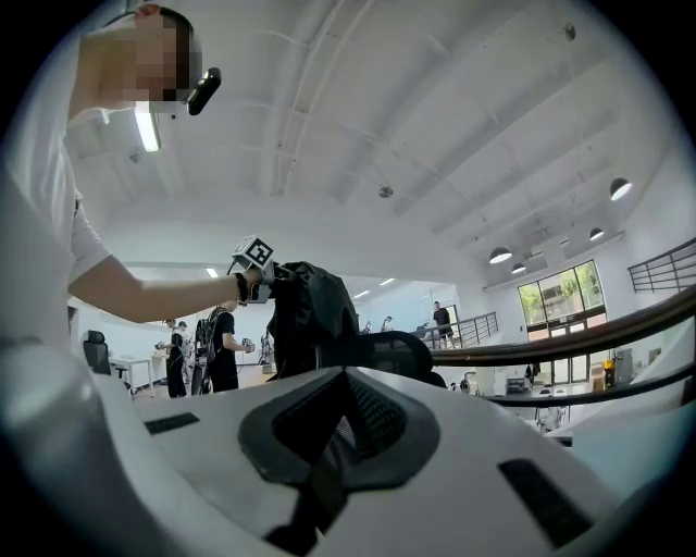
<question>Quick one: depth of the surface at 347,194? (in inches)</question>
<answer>around 108.2 in</answer>
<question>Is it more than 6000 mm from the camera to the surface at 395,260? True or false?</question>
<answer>false</answer>
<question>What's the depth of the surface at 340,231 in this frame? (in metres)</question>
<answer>around 2.876 m</answer>
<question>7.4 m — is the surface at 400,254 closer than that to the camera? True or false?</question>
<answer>true</answer>
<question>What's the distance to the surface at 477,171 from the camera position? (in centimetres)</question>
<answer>around 236.7 cm</answer>
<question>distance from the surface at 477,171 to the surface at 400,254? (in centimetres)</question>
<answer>around 239.1 cm</answer>
